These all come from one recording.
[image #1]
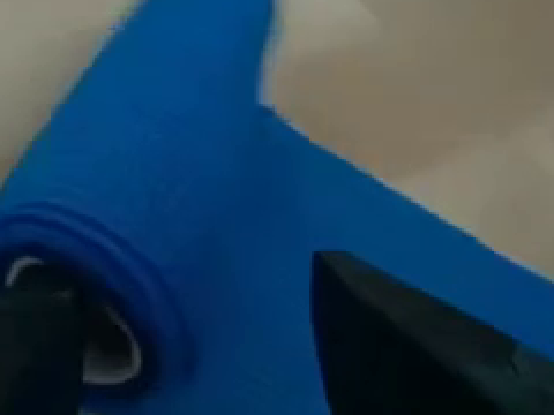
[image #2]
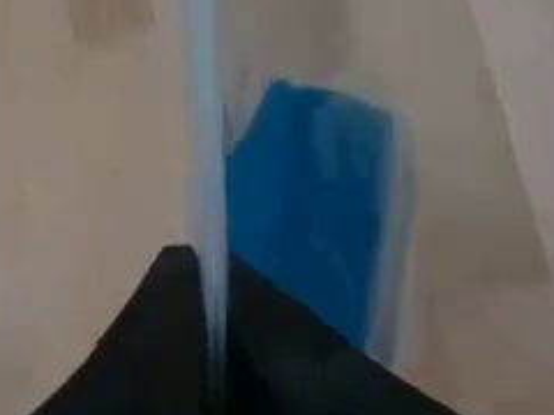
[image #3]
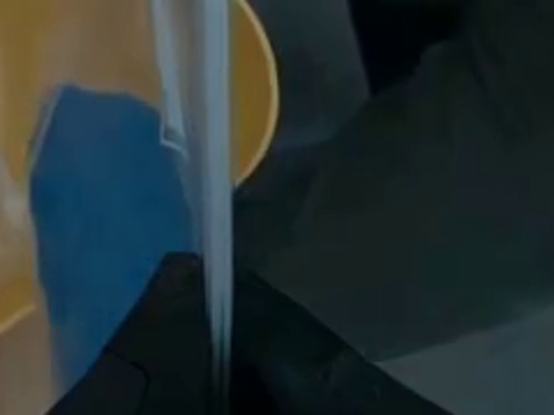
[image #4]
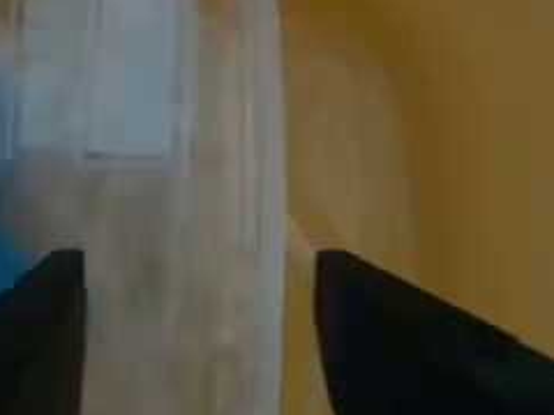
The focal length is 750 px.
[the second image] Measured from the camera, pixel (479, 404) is 0.307 m away.
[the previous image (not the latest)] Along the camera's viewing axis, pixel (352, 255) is 0.629 m out.
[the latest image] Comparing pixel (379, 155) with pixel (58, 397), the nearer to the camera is pixel (58, 397).
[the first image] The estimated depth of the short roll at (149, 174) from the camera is 0.112 m.
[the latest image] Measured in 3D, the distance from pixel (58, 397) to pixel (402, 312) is 0.040 m.
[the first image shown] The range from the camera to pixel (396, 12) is 0.267 m.
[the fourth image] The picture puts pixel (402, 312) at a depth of 0.087 m.
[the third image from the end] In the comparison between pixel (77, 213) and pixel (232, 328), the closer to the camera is pixel (232, 328).
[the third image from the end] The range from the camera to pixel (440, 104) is 0.318 m.
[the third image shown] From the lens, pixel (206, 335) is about 0.080 m away.
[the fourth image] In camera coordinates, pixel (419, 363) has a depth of 0.079 m.
